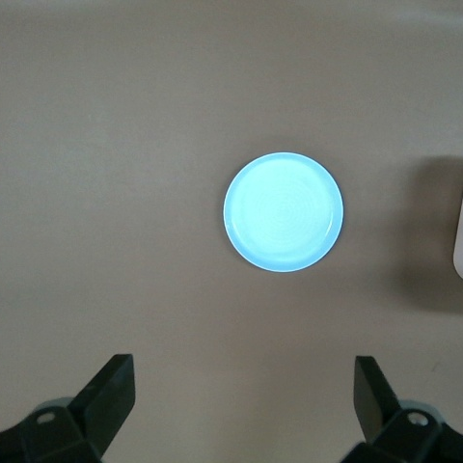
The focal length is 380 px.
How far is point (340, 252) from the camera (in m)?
0.611
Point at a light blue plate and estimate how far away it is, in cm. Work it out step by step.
Position in the image: (282, 206)
Edge pixels: (283, 152), (283, 271)
Size in pixels = 271 - 152 = 119 px
Actual size ≈ 18.6 cm
Distance = focal length * actual size / size in pixels = 380 * 18.6 / 119 = 59.4 cm
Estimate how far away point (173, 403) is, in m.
0.633
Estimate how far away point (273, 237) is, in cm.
59.9
